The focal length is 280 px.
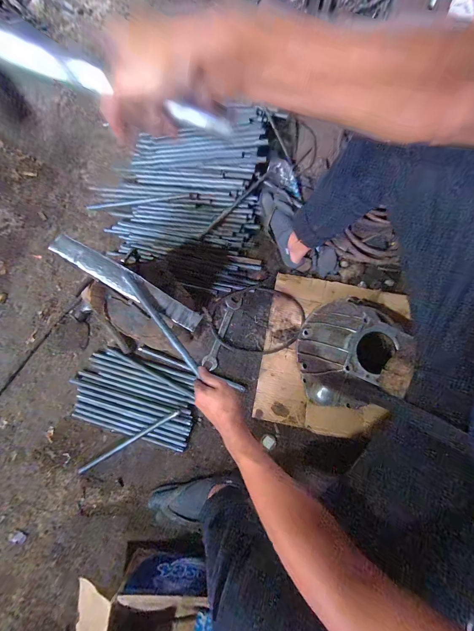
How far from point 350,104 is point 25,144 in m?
1.18

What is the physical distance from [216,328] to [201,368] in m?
0.34

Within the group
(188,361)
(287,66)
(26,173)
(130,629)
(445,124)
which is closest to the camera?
(287,66)

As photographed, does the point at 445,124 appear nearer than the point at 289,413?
Yes

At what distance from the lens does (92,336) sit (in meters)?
0.85

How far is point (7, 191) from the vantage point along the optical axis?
3.105 feet

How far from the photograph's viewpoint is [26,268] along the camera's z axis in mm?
902

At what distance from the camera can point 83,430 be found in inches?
31.89

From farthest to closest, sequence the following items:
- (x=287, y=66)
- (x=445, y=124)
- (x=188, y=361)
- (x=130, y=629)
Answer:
(x=130, y=629) → (x=188, y=361) → (x=445, y=124) → (x=287, y=66)

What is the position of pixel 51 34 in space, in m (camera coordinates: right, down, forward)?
(-0.740, -1.124, 1.107)

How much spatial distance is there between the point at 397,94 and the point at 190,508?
2.888 ft

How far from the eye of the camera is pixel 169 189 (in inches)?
33.43

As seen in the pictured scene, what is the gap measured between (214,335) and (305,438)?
0.40 meters

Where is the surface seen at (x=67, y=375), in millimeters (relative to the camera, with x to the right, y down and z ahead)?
(-505, 181, 827)

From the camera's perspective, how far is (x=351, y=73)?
219mm

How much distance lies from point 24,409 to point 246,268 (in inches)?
30.41

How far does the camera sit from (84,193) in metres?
0.94

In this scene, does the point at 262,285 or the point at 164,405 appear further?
the point at 262,285

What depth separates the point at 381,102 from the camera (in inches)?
9.12

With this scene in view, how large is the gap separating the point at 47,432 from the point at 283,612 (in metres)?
0.72

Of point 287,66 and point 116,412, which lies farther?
point 116,412

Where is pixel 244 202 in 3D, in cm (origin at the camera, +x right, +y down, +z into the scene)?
(2.3, -35.0, 85.9)

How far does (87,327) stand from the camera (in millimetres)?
850
